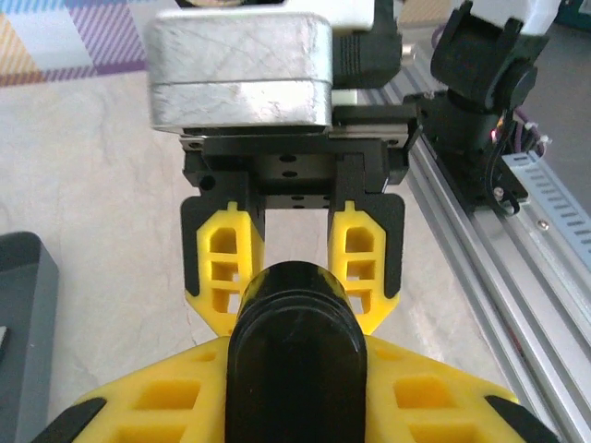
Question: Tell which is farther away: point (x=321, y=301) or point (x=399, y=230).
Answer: point (x=399, y=230)

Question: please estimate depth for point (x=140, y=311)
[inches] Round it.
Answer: ~13 inches

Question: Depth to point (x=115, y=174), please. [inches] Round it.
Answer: ~17 inches

